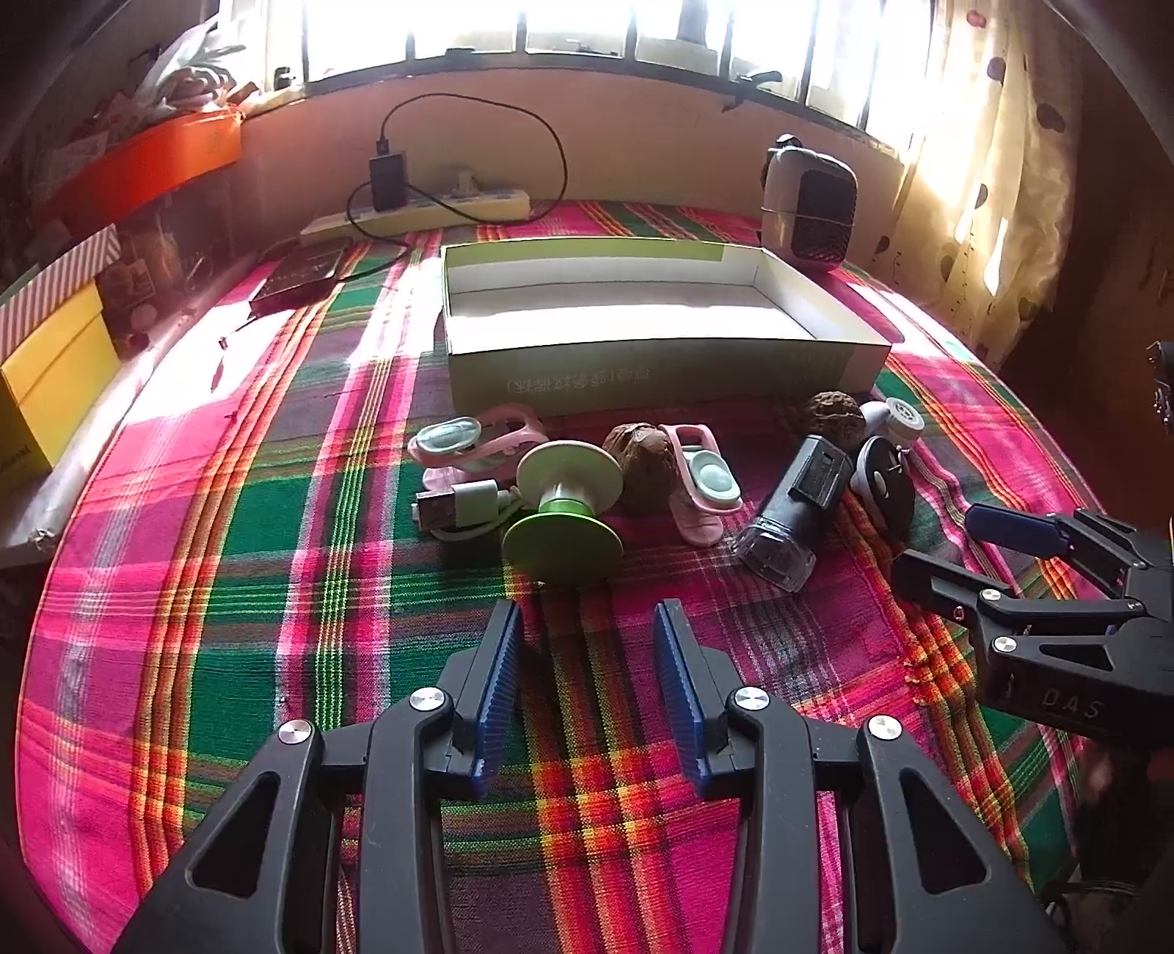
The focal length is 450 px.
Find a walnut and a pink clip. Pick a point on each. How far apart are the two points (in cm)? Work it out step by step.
Walnut: pixel (642, 448), depth: about 14.2 cm
Pink clip: pixel (454, 452), depth: about 14.5 cm
Offset across the image: about 6.1 cm
Depth offset = 14.5 - 14.2 = 0.3 cm
Straight-line distance = sqrt(offset across the image^2 + depth offset^2) = sqrt(6.1^2 + 0.3^2) = 6.1 cm
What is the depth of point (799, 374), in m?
0.21
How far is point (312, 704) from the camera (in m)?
0.10
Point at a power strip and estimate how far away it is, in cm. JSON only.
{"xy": [503, 203], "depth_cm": 39.8}
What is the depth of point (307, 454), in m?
0.17
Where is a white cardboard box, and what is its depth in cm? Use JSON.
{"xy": [560, 326], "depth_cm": 24.4}
